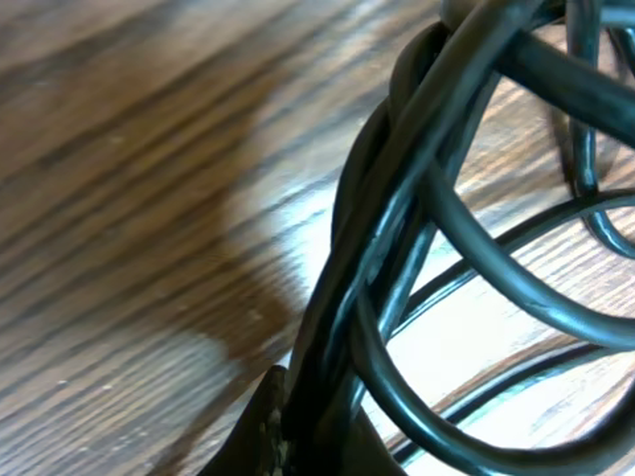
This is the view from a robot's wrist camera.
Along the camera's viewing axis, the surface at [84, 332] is 9 cm out.
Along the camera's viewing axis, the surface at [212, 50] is 7 cm out.
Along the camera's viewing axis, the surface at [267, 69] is 8 cm out.
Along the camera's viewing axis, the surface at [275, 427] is 7 cm out.
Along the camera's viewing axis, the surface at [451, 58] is 6 cm out.
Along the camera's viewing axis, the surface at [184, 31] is 7 cm out.
